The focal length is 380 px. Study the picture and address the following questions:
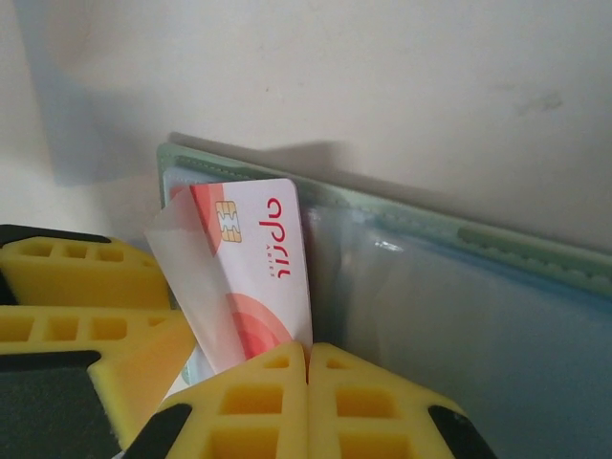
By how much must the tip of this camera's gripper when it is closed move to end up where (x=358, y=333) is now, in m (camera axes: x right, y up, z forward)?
(0.013, 0.007, 0.003)

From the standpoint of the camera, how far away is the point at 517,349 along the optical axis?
0.072m

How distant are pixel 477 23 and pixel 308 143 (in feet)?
0.142

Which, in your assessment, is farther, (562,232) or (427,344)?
(427,344)

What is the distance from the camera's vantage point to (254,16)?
0.093 m

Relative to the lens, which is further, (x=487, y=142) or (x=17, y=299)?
(x=17, y=299)

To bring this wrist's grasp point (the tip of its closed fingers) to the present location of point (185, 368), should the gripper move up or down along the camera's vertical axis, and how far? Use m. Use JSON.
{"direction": "down", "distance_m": 0.028}

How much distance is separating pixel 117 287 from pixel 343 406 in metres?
0.106

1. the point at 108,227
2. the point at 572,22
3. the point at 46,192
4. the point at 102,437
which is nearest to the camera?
the point at 572,22

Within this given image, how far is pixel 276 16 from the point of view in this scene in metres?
0.089

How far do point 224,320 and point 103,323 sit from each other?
0.037m

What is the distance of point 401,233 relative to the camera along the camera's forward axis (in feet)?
0.269

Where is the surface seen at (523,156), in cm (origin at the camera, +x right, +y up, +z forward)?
(3.7, 1.3, 6.4)

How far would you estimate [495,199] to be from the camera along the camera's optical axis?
0.068 metres

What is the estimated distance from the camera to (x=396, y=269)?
0.280 ft

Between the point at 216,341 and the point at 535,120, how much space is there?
10.0 centimetres

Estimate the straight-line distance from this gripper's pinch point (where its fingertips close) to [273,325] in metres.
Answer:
0.015

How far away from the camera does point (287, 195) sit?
90mm

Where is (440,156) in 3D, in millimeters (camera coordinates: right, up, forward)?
(26, 14, 73)

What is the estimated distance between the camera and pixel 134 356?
0.345ft

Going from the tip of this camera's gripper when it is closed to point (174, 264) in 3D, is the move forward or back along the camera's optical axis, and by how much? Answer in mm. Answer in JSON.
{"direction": "forward", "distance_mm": 23}

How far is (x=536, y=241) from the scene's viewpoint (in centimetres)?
6.5

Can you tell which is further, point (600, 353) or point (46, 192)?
point (46, 192)

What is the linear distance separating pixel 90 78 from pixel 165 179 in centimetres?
6.6

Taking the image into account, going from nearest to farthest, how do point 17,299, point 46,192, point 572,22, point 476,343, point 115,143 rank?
point 572,22, point 476,343, point 17,299, point 115,143, point 46,192

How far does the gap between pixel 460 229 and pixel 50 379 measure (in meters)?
0.103

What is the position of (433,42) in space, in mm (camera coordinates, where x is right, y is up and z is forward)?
(24, 34, 68)
